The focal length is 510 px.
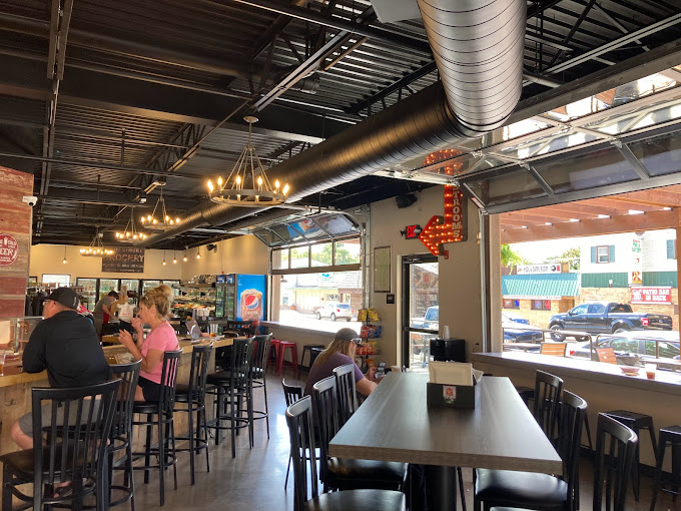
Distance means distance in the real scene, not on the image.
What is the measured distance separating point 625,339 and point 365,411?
522 cm

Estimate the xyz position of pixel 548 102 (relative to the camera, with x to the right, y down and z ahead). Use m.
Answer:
(1.65, -1.21, 4.03)

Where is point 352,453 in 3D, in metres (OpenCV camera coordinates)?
(0.05, 0.86, 2.21)

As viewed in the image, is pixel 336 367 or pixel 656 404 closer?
pixel 336 367

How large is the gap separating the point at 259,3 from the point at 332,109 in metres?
2.72

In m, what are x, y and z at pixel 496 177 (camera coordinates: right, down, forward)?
(2.03, -1.01, 6.61)

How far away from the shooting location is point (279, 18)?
399 cm

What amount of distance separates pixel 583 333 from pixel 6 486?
22.2 feet

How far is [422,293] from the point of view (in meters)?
8.34

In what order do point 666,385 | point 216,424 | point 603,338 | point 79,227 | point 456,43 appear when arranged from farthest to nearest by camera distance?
point 79,227, point 603,338, point 216,424, point 666,385, point 456,43

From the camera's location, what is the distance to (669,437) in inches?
163

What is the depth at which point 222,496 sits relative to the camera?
418 centimetres

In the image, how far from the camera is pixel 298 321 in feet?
42.4

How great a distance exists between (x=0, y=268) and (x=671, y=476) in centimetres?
840

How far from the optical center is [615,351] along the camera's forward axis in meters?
6.64

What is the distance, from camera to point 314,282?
12477mm

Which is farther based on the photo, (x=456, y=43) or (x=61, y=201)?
(x=61, y=201)

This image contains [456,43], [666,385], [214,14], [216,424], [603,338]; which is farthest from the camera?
[603,338]

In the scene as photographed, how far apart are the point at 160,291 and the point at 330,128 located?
8.85 feet

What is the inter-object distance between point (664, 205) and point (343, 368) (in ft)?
16.0

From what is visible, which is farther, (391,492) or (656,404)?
(656,404)

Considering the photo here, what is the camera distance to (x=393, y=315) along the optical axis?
8617 millimetres

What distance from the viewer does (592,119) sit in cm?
440
